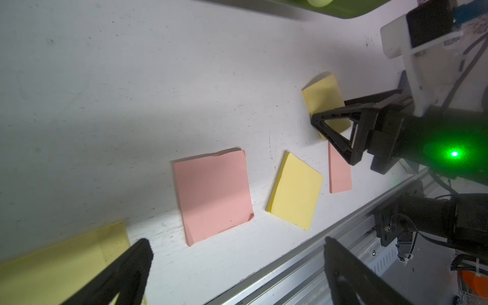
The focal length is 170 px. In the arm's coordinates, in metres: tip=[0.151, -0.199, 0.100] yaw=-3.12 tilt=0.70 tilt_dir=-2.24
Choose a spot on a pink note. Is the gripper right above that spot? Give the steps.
Pink note: at (212, 183)
Going straight down, the gripper lands at: (201, 208)
Offset right in the image ≈ 0.011 m
Offset up in the image ≈ 0.023 m
Image right, in the arm's axes = (cos(yaw), sin(yaw)) = (cos(-3.12), sin(-3.12)) = (-1.000, -0.022)
Image up, in the arm's axes = (-sin(yaw), cos(yaw)) = (0.022, -1.000)
Move = offset right * image right + offset up * image up = 0.011 * (-1.000, -0.022) + 0.023 * (0.022, -1.000) = (-0.010, -0.023) m
Target = tip + move = (0.151, -0.199) + (-0.010, -0.023) = (0.141, -0.222) m
Distance to move = sqrt((-0.010)^2 + (-0.023)^2) = 0.025 m
Lined up (within 0.02 m)? 0.025 >= 0.02, so no
